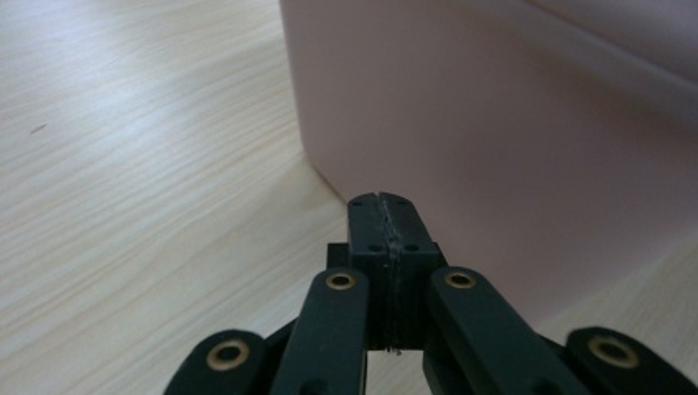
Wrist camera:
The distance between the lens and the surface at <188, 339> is 0.146 meters.
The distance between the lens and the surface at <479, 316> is 0.061 meters.
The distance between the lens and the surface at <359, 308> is 0.063 meters.
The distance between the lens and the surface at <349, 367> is 0.051 meters.
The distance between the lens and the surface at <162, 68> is 0.255 meters.
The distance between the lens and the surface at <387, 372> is 0.139 meters.
